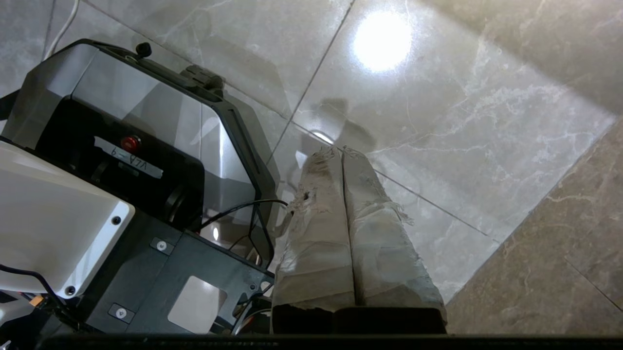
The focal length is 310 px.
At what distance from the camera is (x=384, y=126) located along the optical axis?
0.566 m

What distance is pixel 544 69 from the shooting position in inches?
19.40

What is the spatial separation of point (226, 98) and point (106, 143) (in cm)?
23.1

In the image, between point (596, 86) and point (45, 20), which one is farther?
point (45, 20)

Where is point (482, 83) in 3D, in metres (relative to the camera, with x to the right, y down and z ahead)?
(0.279, -0.150, 0.516)

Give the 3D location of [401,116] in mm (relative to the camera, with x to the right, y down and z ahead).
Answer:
(156, -103, 556)

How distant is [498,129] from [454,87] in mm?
102

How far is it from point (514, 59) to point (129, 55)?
0.681m

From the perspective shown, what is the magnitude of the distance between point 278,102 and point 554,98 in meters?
0.462

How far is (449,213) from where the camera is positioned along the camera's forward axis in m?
0.578

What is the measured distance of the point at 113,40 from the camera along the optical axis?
0.651m

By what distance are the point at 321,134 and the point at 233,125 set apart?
16.3 centimetres

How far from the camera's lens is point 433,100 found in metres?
0.538

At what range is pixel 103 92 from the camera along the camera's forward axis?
0.549 m

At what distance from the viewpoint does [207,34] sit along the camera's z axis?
0.603 meters

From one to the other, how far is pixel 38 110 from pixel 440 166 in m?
0.726

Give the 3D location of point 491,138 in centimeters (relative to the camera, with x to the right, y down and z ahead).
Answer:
(30.4, -6.3, 53.3)

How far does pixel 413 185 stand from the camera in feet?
1.898

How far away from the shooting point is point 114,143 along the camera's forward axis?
1.890ft
